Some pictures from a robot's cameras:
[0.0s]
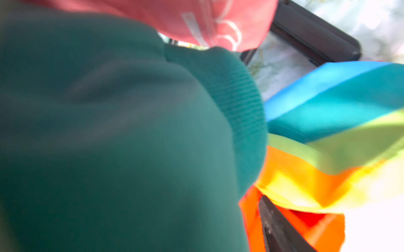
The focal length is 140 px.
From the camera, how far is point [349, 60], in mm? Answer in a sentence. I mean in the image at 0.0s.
The camera's distance to point [349, 60] comes out to 160 mm.
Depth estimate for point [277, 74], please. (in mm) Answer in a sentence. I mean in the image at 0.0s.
The range from the camera to point [277, 74] is 229 mm.
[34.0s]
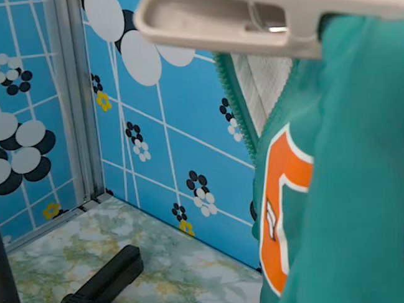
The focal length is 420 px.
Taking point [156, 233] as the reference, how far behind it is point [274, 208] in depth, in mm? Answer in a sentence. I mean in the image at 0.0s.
Relative to the camera, point [274, 208] is deeper than point [156, 233] by 39 mm.
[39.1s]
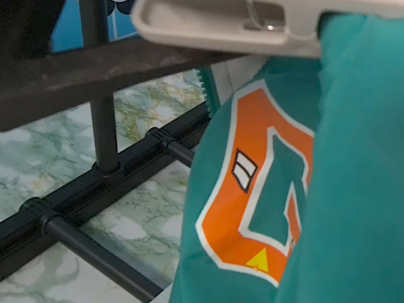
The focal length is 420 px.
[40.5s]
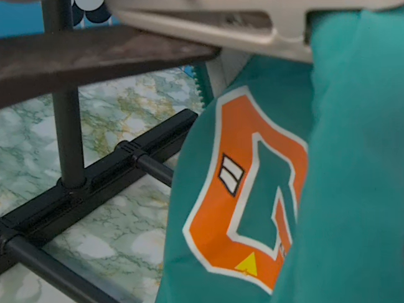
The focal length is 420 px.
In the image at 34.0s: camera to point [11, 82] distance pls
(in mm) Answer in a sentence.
As far as I can tell, point [11, 82] is 893 mm from the camera.
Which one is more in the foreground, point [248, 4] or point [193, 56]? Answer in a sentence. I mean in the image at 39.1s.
Of point [248, 4] and point [193, 56], the one in front from the camera's view is point [248, 4].
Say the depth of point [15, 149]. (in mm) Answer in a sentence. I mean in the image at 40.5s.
The range from the camera to point [15, 149] is 670 mm.
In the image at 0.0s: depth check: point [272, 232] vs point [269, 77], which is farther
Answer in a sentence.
Ranking point [272, 232] and point [269, 77] by depth, the farther comes out as point [269, 77].
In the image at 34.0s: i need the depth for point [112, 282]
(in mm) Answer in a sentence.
The camera sees point [112, 282] at a depth of 766 mm.
